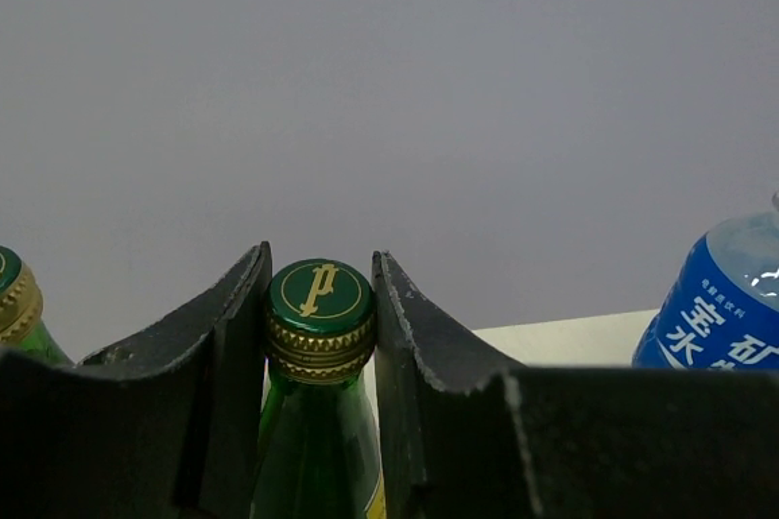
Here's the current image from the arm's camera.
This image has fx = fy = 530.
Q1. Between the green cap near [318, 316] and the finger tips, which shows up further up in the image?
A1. The finger tips

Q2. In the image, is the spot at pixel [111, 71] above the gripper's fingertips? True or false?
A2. True

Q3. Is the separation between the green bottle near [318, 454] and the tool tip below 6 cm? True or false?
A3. True

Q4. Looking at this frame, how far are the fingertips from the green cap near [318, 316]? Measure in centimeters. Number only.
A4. 3

